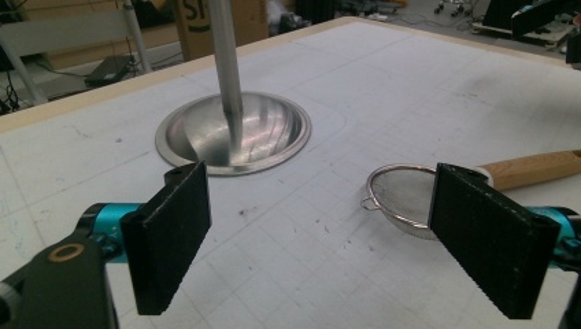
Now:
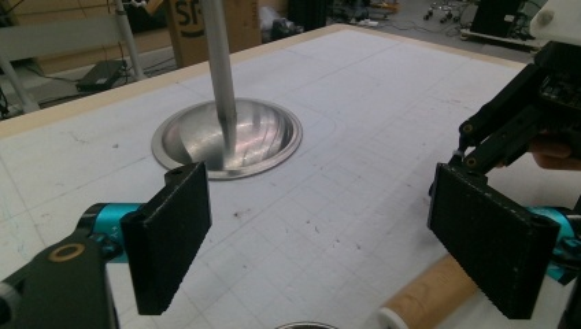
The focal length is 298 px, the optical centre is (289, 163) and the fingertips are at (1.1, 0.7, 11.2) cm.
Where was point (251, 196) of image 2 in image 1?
[257, 193]
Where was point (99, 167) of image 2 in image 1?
[101, 162]
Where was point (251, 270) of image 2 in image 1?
[257, 272]
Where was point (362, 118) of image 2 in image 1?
[373, 112]
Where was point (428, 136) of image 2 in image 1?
[443, 131]
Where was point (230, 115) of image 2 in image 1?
[236, 109]
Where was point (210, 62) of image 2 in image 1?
[215, 55]
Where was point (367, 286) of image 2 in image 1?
[381, 291]
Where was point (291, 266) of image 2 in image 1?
[299, 268]
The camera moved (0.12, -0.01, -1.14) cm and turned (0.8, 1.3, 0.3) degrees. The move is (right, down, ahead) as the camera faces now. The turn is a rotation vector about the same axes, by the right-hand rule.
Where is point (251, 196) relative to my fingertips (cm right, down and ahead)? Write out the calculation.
In image 1: (257, 193)
Lens distortion: small
Without the rotation = (257, 193) rotated by (-0.8, -1.3, -0.3) degrees = (250, 197)
Shift in x = 250 − 251 = -1 px, too small to triangulate
Estimated depth ≈ 23.2 cm
Right of the camera = (x − centre x) × depth ÷ focal length = (251 − 289) × 23.2 ÷ 298 = -3.0 cm
Down from the camera = (y − centre y) × depth ÷ focal length = (196 − 163) × 23.2 ÷ 298 = 2.6 cm
From the fingertips = (right, down, depth) − fingertips = (-3.0, 2.6, 23.2) − (1.1, 0.7, 11.2) = (-4.1, 1.9, 12.0) cm
Would the fingertips close on that exact spot? no
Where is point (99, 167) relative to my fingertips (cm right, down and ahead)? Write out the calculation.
In image 1: (101, 162)
Lens distortion: small
Without the rotation = (101, 162) rotated by (-0.8, -1.3, -0.3) degrees = (91, 167)
Shift in x = 91 − 99 = -8 px, too small to triangulate
Estimated depth ≈ 25.7 cm
Right of the camera ≈ -16.6 cm
Down from the camera ≈ 0.4 cm
From the fingertips = (right, down, depth) − fingertips = (-16.6, 0.4, 25.7) − (1.1, 0.7, 11.2) = (-17.7, -0.3, 14.5) cm
Would the fingertips close on that exact spot? no
